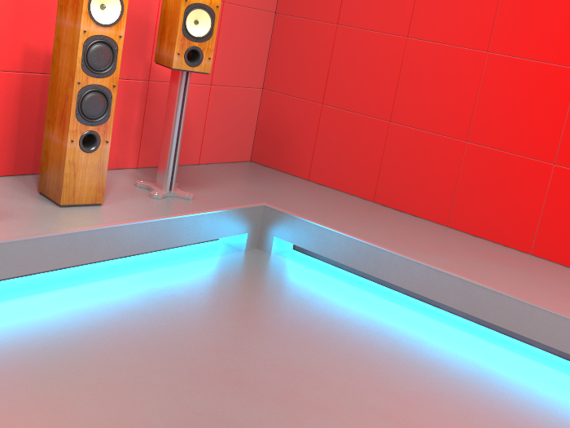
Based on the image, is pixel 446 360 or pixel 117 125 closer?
pixel 446 360

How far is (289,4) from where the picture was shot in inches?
182

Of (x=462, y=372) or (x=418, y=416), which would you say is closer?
(x=418, y=416)

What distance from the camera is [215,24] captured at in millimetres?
3483

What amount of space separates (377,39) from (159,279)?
78.4 inches

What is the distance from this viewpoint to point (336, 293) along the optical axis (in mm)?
3466

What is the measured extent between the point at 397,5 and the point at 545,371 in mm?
2239

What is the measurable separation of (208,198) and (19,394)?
1.75 metres

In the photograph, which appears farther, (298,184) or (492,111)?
(298,184)

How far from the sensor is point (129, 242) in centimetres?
318

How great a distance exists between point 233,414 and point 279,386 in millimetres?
263

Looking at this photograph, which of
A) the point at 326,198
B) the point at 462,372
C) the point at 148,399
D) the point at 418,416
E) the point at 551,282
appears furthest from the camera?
the point at 326,198

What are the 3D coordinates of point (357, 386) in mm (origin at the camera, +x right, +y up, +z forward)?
(262, -614, 2600)

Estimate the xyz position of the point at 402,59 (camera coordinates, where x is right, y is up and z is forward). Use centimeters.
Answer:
(69, 90, 416)

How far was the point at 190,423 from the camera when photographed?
2195 millimetres

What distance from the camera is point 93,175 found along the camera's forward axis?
3241 mm

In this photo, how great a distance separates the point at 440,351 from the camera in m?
3.01

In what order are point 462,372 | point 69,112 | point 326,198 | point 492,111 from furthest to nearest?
point 326,198
point 492,111
point 69,112
point 462,372

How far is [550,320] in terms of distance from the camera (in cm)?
299

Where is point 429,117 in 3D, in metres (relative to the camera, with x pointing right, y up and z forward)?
(0.83, 0.55, 4.10)

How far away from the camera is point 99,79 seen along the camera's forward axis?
3118 millimetres

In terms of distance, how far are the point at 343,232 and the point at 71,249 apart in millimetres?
1315

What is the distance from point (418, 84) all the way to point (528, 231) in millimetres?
1045
